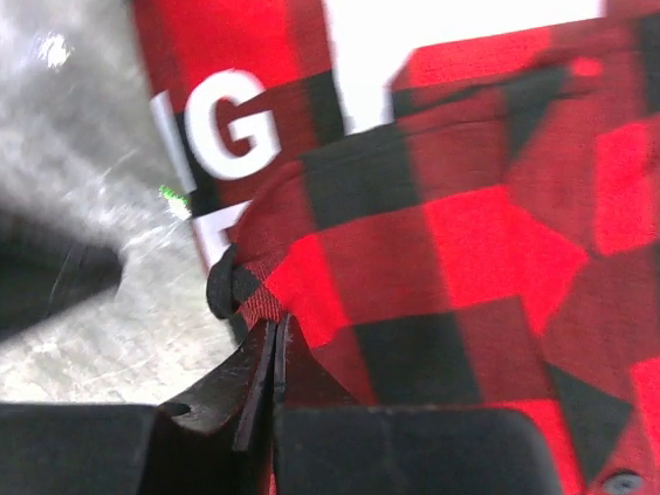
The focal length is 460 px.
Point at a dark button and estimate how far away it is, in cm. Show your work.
Position in the image: (621, 483)
Edges: (608, 492), (638, 475)
Span in pixels = √((638 - 608)² + (492 - 475)²) = 34 px
Real span ≈ 1.2 cm
Depth = focal length · real span / span in pixels = 460 · 1.2 / 34 = 16.2 cm
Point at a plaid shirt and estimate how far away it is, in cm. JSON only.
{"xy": [461, 253], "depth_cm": 15.1}
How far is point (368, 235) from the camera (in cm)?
15.5
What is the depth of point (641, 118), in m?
0.14
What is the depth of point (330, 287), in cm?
16.2
